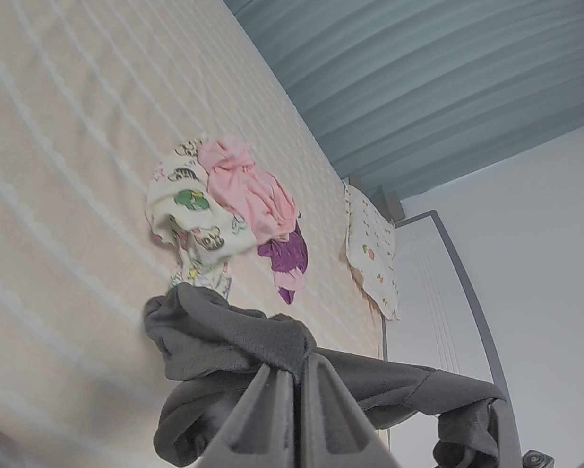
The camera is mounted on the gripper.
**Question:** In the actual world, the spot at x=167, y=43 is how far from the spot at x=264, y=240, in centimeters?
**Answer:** 55.0 centimeters

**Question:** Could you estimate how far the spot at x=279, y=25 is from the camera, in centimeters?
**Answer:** 121.2 centimeters

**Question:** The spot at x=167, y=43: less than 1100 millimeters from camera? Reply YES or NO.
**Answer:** YES

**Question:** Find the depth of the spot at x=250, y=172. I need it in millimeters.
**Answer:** 421 millimeters

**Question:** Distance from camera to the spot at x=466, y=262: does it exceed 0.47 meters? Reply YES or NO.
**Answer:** YES

